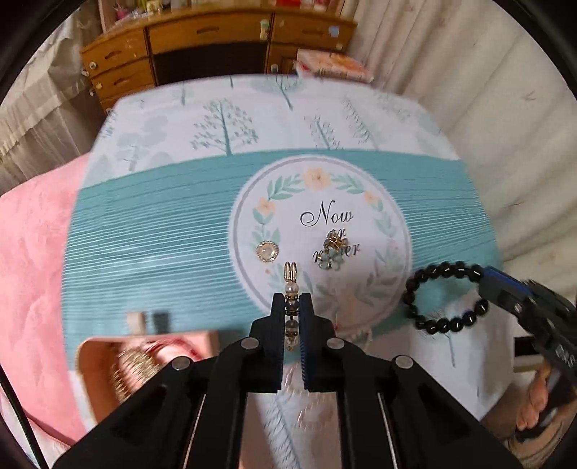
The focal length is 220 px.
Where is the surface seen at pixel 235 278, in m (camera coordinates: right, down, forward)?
(-0.047, 0.030, 0.196)

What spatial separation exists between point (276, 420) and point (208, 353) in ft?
0.327

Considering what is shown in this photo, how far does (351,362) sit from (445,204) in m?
0.320

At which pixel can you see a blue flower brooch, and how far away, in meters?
(330, 257), 0.216 meters

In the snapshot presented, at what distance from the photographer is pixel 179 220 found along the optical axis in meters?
0.206

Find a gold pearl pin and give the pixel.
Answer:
(290, 284)

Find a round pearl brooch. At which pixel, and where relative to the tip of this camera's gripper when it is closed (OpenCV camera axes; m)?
(267, 251), offset (-0.019, -0.029, 0.079)

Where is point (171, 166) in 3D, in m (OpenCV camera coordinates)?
(-0.137, -0.093, 0.226)

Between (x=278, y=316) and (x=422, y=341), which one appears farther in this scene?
(x=422, y=341)

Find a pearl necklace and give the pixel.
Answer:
(361, 333)

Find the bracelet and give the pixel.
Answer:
(437, 293)

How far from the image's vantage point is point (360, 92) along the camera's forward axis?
0.344m

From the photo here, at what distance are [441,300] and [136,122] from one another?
0.497 meters

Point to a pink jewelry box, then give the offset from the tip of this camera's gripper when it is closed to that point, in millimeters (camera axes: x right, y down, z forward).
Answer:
(144, 355), offset (-125, 62, 17)

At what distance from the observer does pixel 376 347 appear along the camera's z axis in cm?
19.1

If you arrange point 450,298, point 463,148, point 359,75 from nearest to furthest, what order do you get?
point 450,298, point 463,148, point 359,75

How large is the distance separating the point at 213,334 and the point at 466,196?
43.5 centimetres

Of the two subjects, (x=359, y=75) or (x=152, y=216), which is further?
(x=359, y=75)

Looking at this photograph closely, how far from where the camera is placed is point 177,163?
229 mm

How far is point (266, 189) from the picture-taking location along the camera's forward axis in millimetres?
233

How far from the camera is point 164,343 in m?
0.159

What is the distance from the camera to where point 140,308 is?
0.561ft

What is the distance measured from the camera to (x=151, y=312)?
6.77 inches
